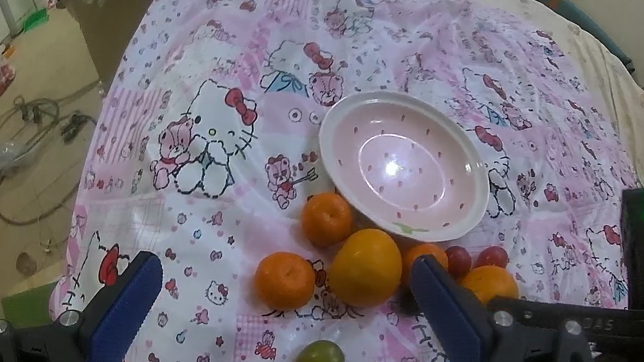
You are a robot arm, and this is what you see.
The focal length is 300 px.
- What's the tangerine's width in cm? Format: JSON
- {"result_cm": 4.3}
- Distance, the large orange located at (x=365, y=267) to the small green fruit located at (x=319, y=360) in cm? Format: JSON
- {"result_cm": 7.2}
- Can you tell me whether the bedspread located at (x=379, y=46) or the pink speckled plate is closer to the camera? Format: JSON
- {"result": "pink speckled plate"}
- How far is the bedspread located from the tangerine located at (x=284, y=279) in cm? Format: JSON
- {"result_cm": 37.8}
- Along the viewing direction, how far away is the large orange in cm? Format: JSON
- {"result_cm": 18.9}
